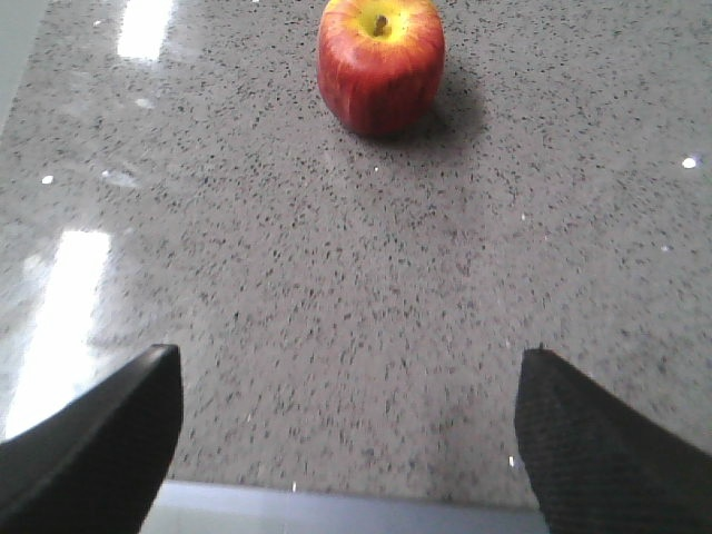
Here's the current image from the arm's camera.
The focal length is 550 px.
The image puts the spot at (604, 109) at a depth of 32.8 cm.
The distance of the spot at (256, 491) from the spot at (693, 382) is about 21.7 cm.
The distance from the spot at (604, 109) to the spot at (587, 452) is 29.1 cm.
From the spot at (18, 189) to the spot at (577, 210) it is 30.2 cm.
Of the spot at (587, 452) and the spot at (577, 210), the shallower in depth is the spot at (587, 452).
